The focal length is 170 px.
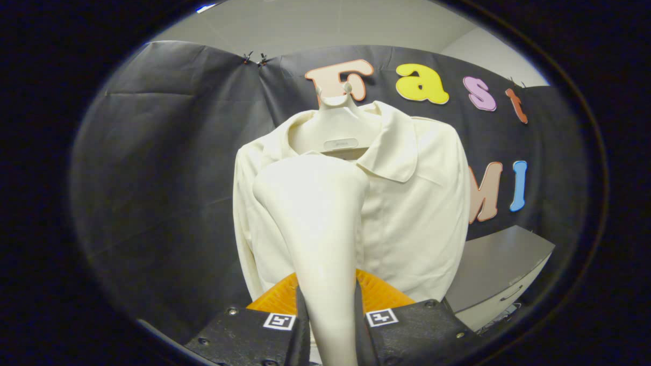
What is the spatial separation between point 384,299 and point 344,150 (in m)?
0.22

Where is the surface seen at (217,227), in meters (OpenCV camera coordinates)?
(-0.331, 0.150, 0.436)

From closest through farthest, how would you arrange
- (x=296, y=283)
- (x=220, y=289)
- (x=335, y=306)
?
(x=335, y=306) → (x=296, y=283) → (x=220, y=289)

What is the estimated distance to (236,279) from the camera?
1.440ft

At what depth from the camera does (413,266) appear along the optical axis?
21.9 centimetres

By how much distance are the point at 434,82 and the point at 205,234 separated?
3.412 feet

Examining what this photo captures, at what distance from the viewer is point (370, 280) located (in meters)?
0.10

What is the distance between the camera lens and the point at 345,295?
0.277 feet

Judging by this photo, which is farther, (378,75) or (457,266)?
(378,75)

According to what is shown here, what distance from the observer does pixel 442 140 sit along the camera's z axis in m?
0.23

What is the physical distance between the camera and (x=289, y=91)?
0.61 meters

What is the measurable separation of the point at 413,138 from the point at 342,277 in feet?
0.79

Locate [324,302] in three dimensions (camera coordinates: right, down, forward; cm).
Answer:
(-0.2, 8.3, 8.1)

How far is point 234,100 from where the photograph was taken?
50.1 cm

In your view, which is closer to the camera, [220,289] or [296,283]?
[296,283]

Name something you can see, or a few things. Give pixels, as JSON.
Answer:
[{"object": "garment steamer", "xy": [319, 229]}, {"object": "pale hanger", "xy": [335, 128]}, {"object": "grey cabinet", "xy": [499, 267]}]

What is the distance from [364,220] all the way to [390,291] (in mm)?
153

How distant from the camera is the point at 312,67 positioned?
580mm
